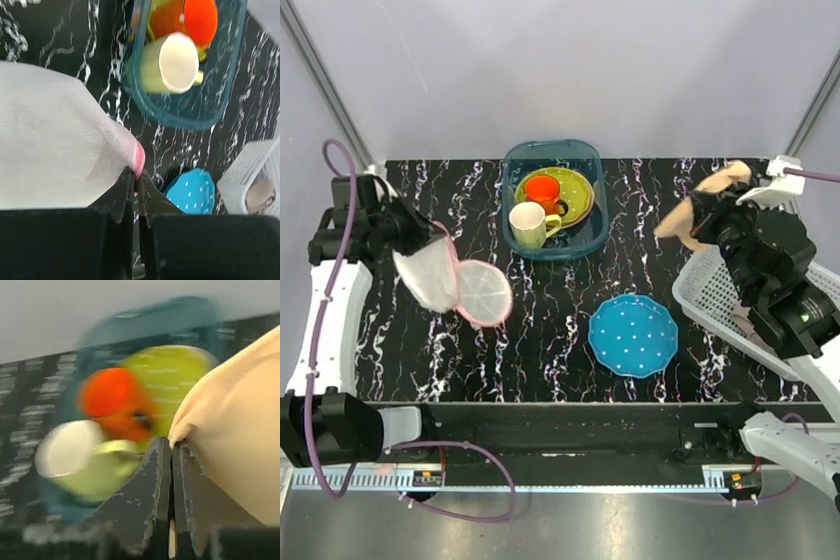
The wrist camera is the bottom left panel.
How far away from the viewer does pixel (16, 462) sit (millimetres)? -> approximately 784 mm
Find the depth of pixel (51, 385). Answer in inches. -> approximately 33.8 in
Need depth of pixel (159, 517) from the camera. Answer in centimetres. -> approximately 8.6 cm
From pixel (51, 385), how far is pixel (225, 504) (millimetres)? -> approximately 793 mm
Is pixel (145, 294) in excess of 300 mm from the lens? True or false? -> true
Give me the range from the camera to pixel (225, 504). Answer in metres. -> approximately 0.091 m
